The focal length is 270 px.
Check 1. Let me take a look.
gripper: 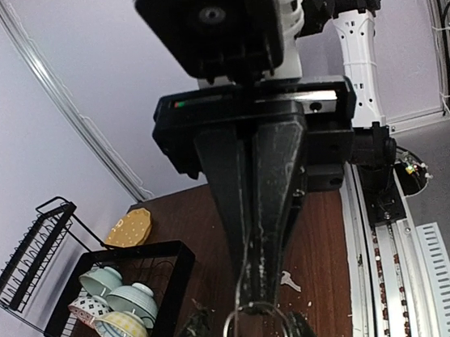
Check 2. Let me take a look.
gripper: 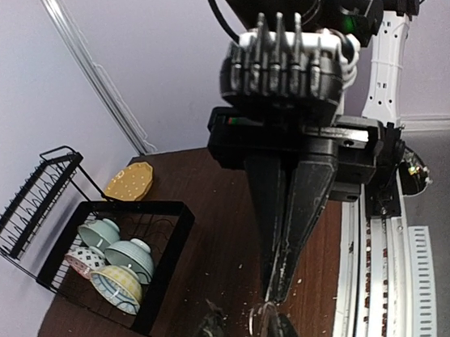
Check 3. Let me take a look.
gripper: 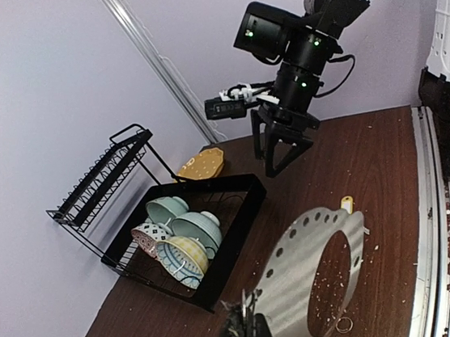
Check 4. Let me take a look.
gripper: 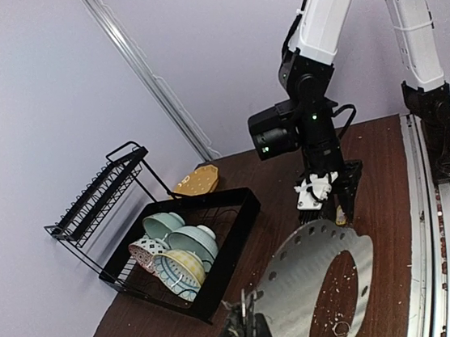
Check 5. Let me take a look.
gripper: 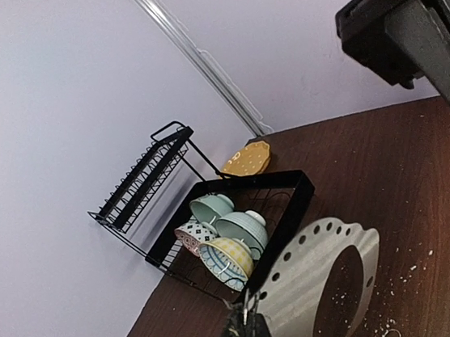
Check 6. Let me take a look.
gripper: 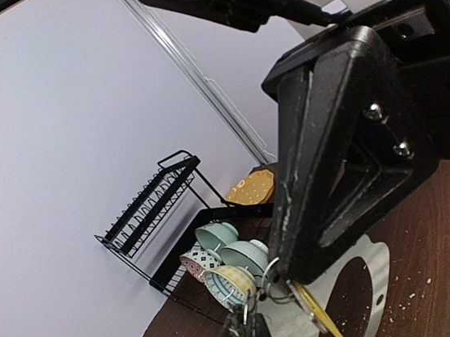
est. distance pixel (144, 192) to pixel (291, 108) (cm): 66.8
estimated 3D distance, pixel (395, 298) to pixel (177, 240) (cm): 60.0
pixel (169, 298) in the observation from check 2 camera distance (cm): 48.5
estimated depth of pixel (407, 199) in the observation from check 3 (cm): 37.9
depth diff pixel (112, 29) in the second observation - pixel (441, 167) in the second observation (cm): 21.8
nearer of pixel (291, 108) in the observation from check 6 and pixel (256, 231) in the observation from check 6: pixel (291, 108) in the observation from check 6
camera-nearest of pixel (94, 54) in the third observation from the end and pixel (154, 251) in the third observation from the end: pixel (154, 251) in the third observation from the end
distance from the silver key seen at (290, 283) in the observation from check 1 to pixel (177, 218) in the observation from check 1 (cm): 39.9
